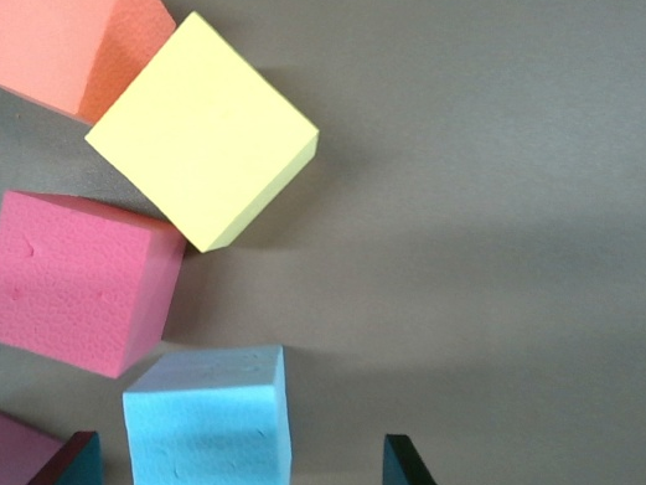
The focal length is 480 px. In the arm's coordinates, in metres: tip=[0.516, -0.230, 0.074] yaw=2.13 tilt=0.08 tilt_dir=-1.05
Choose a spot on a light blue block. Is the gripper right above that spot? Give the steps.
Light blue block: at (208, 442)
Where the gripper would land: (247, 440)
Error right in the picture ≈ -0.016 m
Error up in the picture ≈ -0.001 m
Picture right, in the arm's axes = (cos(yaw), sin(yaw)) = (cos(2.13), sin(2.13)) = (-0.531, 0.848)
Picture up, in the arm's axes = (-sin(yaw), cos(yaw)) = (-0.848, -0.531)
Move = error right * picture right + error up * picture up = -0.016 * (-0.531, 0.848) + (-0.001) * (-0.848, -0.531) = (0.009, -0.013) m
Goal = tip + move = (0.516, -0.230) + (0.009, -0.013) = (0.525, -0.243) m
Distance to move = sqrt(0.009^2 + (-0.013)^2) = 0.016 m
Lined up (within 0.02 m)? 0.016 < 0.02, so yes
